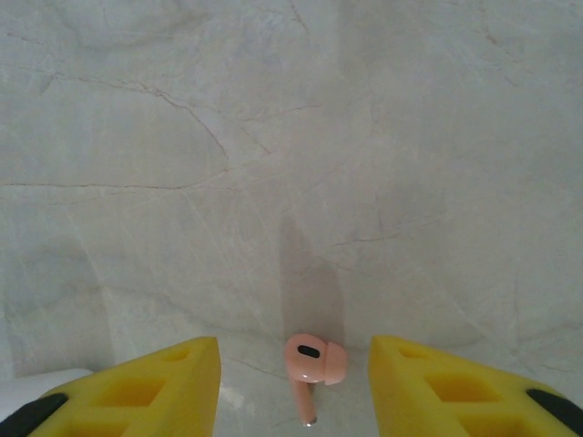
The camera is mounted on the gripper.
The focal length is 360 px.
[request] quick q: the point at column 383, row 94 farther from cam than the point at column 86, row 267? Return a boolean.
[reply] False
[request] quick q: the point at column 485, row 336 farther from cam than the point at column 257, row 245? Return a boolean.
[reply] False
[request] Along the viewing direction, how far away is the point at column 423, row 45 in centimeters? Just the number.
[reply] 11.8
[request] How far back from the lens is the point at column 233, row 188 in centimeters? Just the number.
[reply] 13.7
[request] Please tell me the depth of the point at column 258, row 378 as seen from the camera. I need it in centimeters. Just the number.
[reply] 13.5
